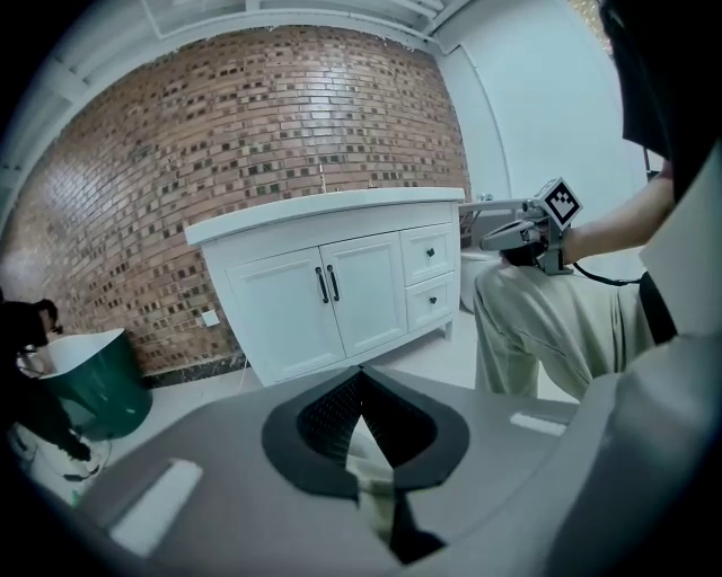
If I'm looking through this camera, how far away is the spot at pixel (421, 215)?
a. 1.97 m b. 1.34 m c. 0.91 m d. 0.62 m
d.

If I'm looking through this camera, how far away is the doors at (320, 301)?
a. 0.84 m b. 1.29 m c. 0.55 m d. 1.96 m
c.

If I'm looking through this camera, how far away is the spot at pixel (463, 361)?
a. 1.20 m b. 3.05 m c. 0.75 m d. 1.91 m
c.

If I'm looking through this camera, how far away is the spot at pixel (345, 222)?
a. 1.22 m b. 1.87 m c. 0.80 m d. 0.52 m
d.

